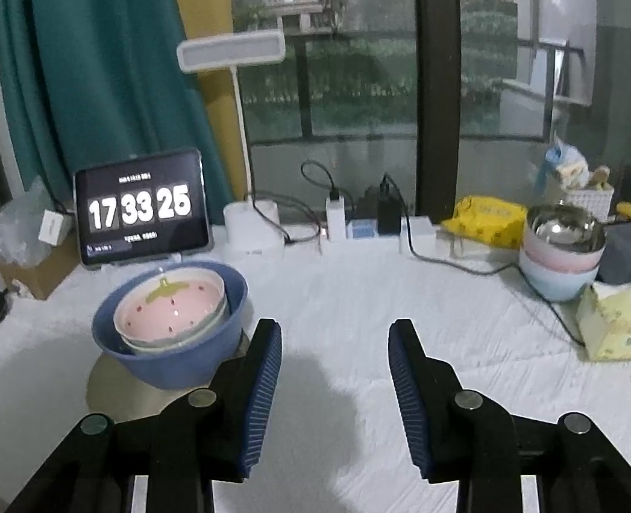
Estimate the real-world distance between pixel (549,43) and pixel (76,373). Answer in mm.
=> 968 millimeters
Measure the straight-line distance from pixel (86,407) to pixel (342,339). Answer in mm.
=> About 319 millimeters.
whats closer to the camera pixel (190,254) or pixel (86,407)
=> Pixel (86,407), I think.
